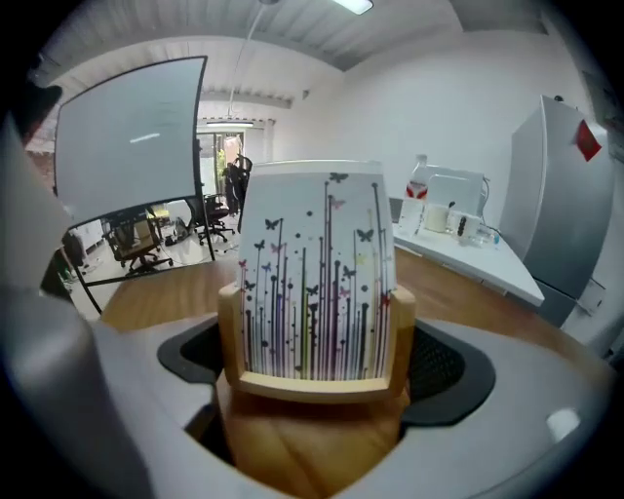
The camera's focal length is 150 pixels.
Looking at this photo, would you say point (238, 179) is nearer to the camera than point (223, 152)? Yes
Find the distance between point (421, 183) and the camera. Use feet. 1.0 ft
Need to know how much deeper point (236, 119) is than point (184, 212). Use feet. 2.4 ft
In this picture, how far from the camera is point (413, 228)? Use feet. 1.2 ft
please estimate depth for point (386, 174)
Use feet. 4.7 ft
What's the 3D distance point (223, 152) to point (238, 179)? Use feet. 12.0 ft
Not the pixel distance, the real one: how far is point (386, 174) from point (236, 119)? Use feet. 15.2 ft
